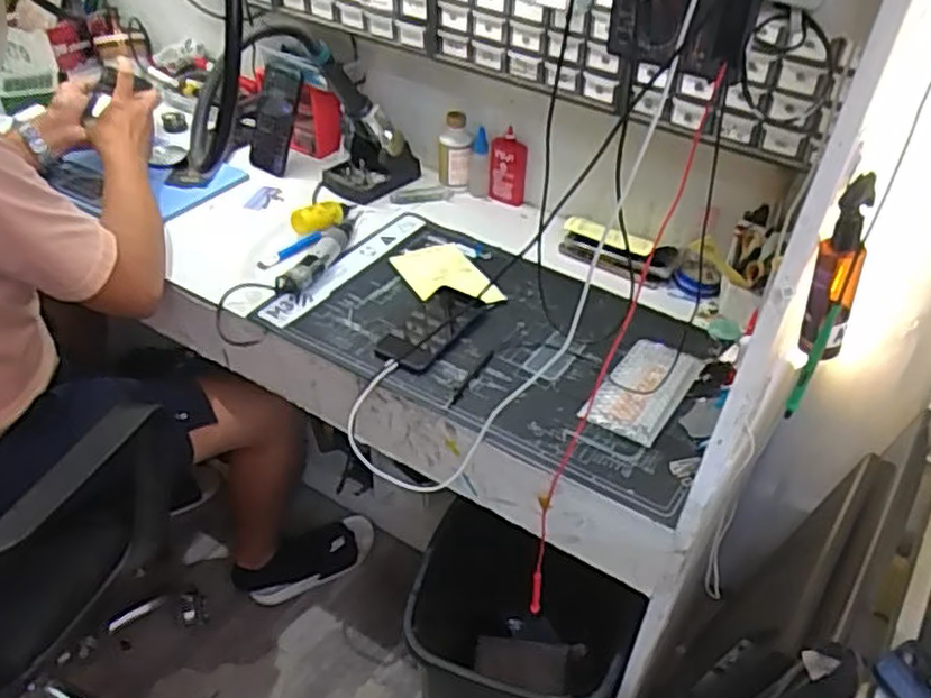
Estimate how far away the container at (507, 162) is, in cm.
120.9
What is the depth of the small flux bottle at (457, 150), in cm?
123.1
